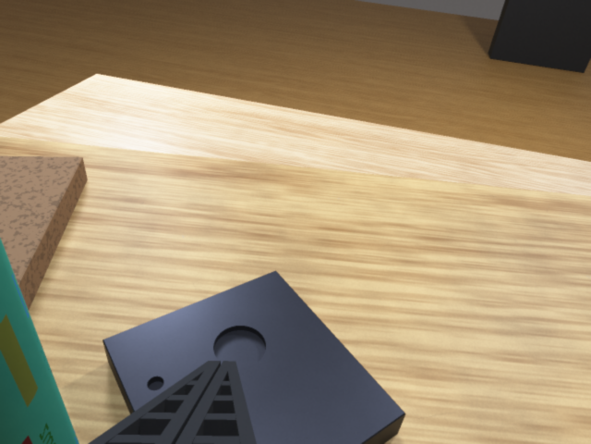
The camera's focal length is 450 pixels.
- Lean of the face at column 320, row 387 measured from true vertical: 90 deg
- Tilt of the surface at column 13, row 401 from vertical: 0 deg
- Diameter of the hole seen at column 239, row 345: 1.0 inches
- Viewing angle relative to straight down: 54 deg
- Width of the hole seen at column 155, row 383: 0.3 inches
